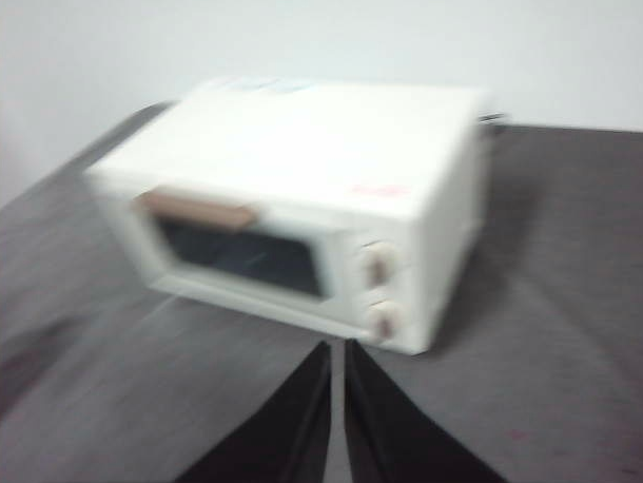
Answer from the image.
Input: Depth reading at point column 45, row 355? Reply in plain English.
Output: Its depth is about 60.6 centimeters.
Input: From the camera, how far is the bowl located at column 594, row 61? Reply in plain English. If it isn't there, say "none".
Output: none
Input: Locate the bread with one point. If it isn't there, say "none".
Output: none
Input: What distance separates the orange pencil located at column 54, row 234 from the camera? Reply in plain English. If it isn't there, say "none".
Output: none
